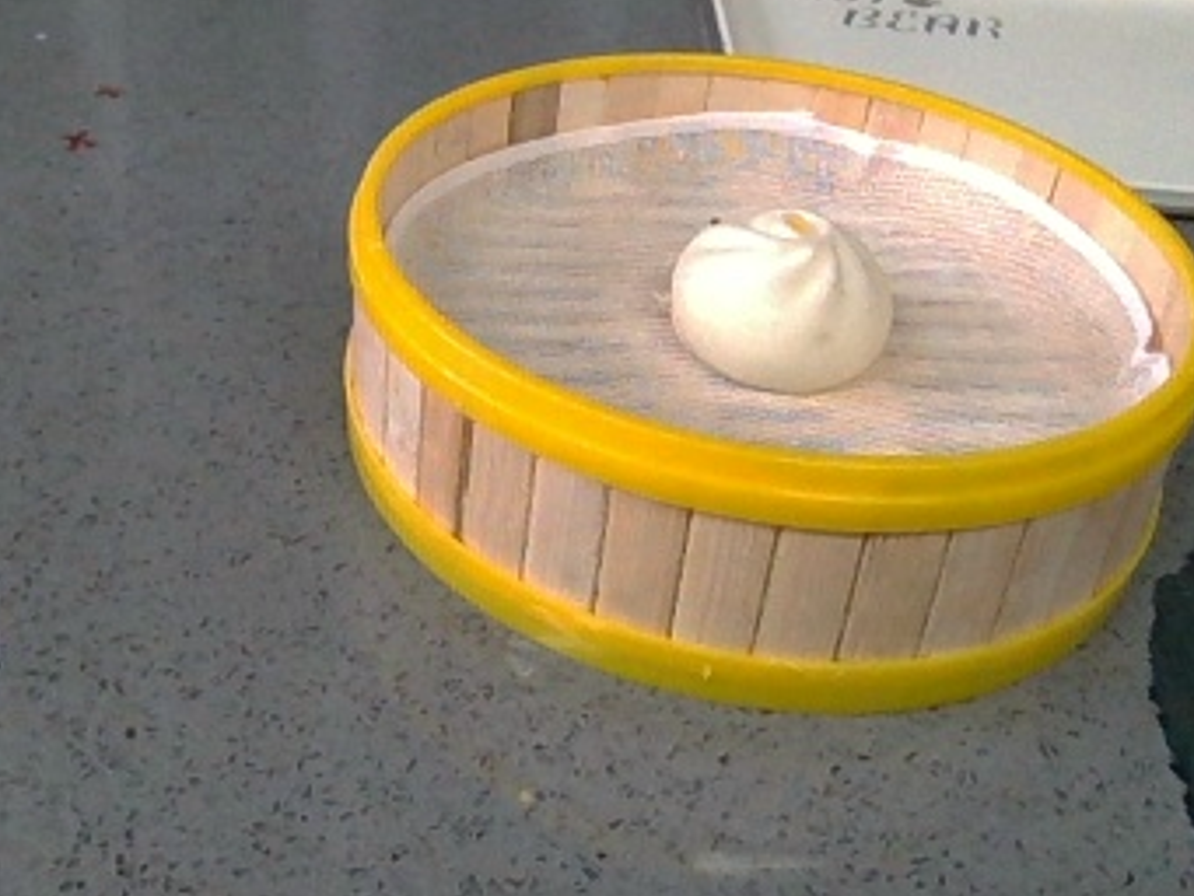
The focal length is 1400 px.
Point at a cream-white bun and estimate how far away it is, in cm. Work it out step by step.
Pixel: (786, 299)
Opposite edges: (670, 302), (891, 302)
Size in pixels = 891 − 670 = 221 px
Real size ≈ 5.6 cm
Depth = focal length × real size ÷ size in pixels = 1400 × 5.6 ÷ 221 = 35.5 cm
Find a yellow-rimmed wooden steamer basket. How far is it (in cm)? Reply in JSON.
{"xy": [716, 582], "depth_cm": 28.5}
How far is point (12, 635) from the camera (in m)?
0.311
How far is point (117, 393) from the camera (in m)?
0.389
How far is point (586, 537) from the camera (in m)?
0.292
